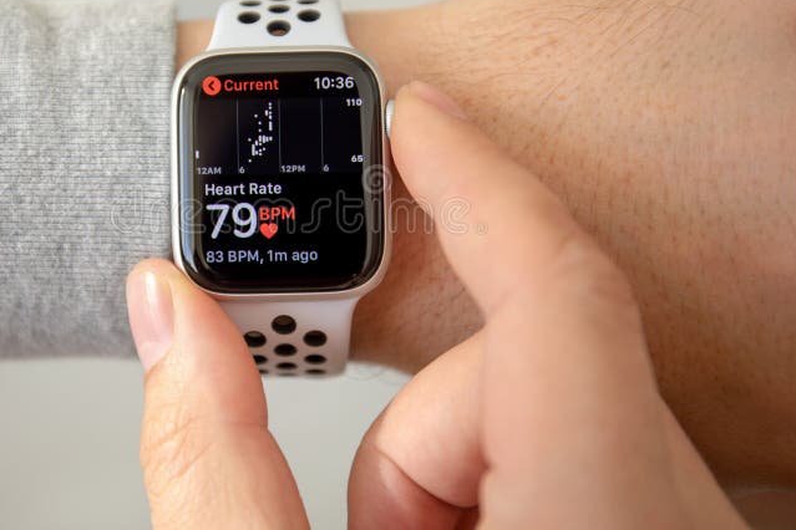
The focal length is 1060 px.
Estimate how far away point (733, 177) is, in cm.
18.5
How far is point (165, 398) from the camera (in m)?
0.165
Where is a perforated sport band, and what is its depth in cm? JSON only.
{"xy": [287, 320], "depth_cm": 19.3}
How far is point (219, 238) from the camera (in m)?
0.185
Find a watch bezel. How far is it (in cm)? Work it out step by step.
Pixel: (178, 185)
Endpoints: (226, 49), (328, 297)
Apparent size = sqrt((328 - 226)**2 + (297 - 49)**2) = 268 px
Actual size ~ 4.7 cm
Depth = focal length * actual size / apparent size = 1060 * 4.7 / 268 = 18.6 cm
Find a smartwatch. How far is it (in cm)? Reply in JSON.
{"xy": [283, 178], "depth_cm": 18.5}
